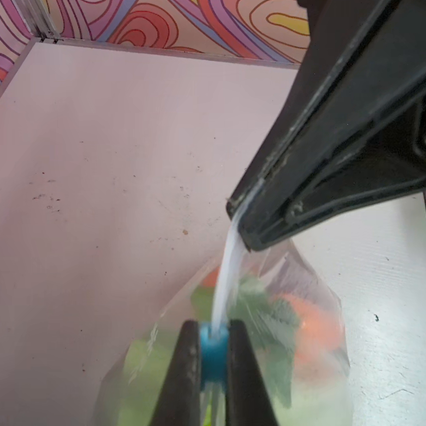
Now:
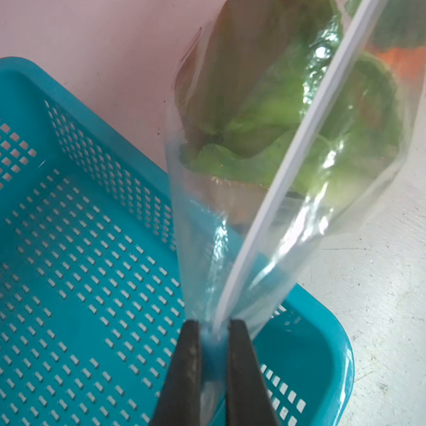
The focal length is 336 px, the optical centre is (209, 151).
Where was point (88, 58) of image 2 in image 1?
out of view
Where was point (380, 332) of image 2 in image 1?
out of view
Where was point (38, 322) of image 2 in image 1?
out of view
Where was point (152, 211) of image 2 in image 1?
out of view
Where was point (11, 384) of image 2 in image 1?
out of view
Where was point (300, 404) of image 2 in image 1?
out of view
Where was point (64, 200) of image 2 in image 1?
out of view
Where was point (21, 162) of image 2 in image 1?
out of view
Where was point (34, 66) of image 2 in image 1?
out of view
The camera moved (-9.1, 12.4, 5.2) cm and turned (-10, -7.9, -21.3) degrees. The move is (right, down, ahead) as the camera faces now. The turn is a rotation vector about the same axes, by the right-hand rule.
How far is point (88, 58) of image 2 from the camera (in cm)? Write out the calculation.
Match in image 1: out of view, so can't triangulate
Depth ~ 41.6 cm
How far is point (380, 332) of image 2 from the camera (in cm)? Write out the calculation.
Match in image 1: out of view, so can't triangulate
Depth ~ 30.9 cm
